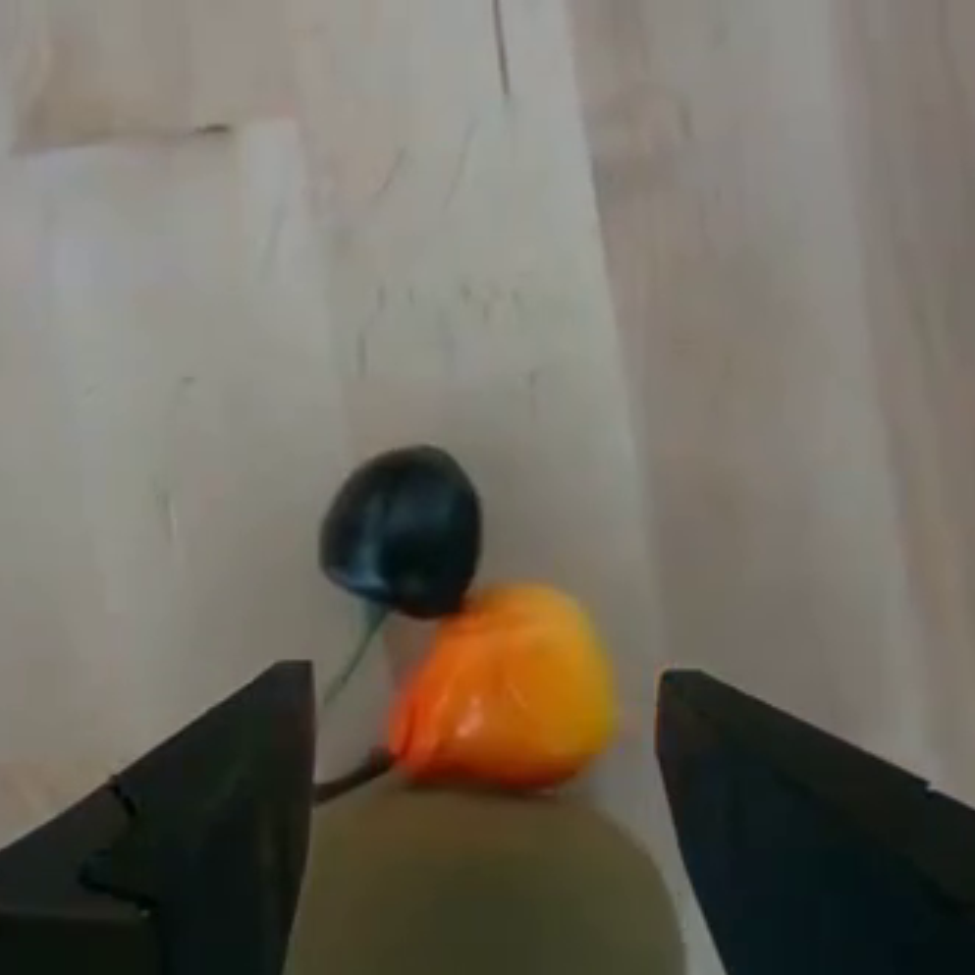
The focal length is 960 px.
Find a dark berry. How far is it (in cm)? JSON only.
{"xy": [402, 528], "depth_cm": 13.5}
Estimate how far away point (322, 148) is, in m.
0.15
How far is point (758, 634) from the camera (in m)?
0.16
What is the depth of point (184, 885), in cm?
6.2
